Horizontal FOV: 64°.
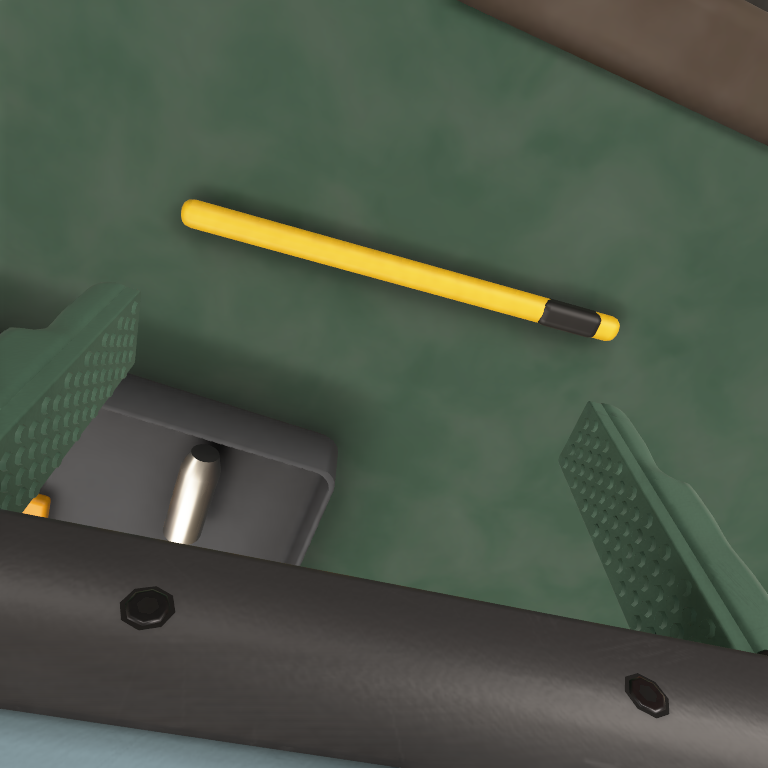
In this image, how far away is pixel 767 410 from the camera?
311 mm

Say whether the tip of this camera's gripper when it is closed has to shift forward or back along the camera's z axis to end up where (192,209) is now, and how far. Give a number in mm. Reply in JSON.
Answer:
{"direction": "forward", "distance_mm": 98}

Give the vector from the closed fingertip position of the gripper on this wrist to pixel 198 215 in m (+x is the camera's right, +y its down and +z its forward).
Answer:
(-0.072, -0.068, 0.098)

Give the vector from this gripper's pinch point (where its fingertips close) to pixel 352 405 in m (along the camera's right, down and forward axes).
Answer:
(-0.011, 0.011, 0.155)

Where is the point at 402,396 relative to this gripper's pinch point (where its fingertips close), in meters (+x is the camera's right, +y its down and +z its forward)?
(0.014, 0.007, 0.153)

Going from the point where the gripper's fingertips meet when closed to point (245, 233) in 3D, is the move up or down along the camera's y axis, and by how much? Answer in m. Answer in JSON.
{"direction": "up", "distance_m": 0.062}

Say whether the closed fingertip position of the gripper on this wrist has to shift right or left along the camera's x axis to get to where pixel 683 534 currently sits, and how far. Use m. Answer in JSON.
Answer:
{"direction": "right", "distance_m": 0.060}

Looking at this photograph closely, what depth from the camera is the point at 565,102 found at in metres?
0.240

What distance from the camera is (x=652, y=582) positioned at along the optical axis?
11.4 centimetres

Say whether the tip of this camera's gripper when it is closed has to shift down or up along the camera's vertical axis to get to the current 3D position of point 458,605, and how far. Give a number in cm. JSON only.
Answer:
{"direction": "down", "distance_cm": 2.5}

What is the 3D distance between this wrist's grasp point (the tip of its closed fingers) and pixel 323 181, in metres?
0.133

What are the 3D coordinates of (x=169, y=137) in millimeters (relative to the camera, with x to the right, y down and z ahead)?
(-86, -99, 246)

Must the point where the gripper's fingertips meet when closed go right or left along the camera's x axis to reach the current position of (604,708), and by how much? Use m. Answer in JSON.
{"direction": "right", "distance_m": 0.026}

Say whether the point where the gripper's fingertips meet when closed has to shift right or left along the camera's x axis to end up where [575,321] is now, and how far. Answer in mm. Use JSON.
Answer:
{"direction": "right", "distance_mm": 90}

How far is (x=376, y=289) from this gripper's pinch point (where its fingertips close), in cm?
13.2

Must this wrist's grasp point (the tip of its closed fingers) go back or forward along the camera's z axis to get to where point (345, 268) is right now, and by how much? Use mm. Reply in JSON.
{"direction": "forward", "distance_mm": 111}

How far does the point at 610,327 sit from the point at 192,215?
188 millimetres

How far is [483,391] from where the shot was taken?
30.4 centimetres
